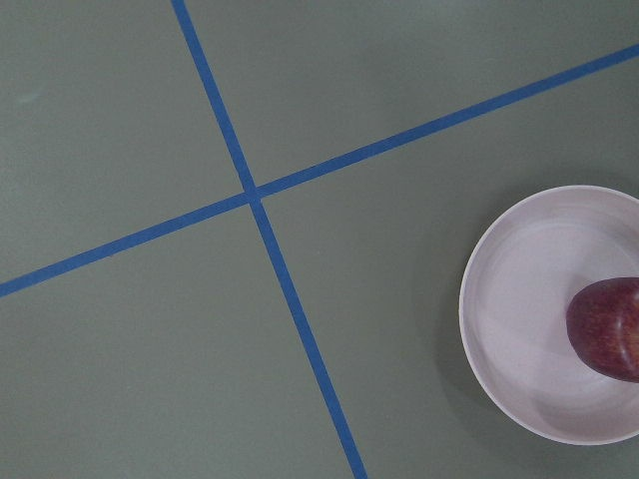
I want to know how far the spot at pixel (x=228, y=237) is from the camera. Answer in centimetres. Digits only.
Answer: 38.0
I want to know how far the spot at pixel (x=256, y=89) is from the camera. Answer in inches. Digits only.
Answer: 15.3
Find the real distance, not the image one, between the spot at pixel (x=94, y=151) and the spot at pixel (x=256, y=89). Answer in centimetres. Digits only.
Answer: 14.3
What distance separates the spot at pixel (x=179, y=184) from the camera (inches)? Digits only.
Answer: 15.0
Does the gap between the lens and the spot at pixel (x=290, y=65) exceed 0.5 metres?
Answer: No
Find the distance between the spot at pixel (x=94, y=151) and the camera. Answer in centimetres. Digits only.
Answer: 38.1
